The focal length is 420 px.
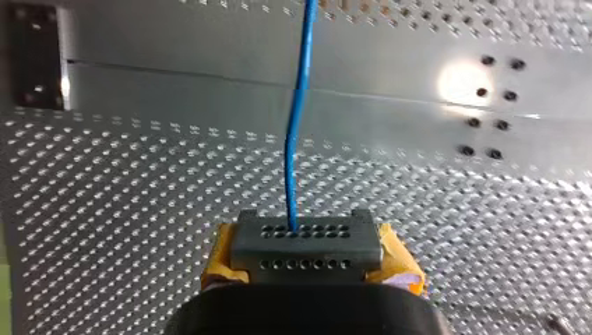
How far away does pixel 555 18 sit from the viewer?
0.40m

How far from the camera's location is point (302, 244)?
114 mm

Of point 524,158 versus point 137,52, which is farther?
point 524,158

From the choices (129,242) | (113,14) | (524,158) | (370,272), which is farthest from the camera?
(129,242)

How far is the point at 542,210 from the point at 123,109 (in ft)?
1.51

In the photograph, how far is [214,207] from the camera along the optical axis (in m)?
0.47

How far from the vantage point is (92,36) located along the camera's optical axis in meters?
0.41

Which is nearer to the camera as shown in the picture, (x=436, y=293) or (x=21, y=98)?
(x=21, y=98)

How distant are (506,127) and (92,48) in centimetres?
42.3

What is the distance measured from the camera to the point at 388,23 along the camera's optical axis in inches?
15.94

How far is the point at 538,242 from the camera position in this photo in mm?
473

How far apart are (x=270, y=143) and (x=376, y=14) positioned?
6.42 inches

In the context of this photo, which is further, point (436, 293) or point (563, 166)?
point (436, 293)

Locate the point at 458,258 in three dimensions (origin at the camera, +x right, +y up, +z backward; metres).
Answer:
(0.183, -0.091, -0.481)

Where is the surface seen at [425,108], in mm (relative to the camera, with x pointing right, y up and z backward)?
(130, 73, -429)

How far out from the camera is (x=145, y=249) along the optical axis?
0.48 metres

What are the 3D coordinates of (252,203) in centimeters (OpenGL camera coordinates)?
(-5.1, -2.6, -46.3)

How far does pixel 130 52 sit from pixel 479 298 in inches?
18.46

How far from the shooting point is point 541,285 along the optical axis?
49.0 centimetres

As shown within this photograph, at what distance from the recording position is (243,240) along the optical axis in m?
0.12

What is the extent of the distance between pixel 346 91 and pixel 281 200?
0.447 feet

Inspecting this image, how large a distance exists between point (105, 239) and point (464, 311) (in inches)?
16.80

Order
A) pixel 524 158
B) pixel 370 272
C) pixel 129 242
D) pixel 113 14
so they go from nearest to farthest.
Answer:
pixel 370 272 < pixel 113 14 < pixel 524 158 < pixel 129 242
